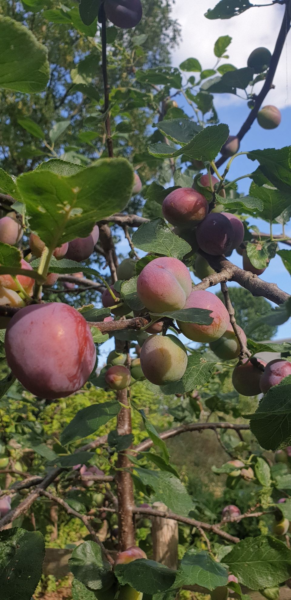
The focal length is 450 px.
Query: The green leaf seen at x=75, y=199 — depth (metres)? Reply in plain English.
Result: About 0.212 meters.
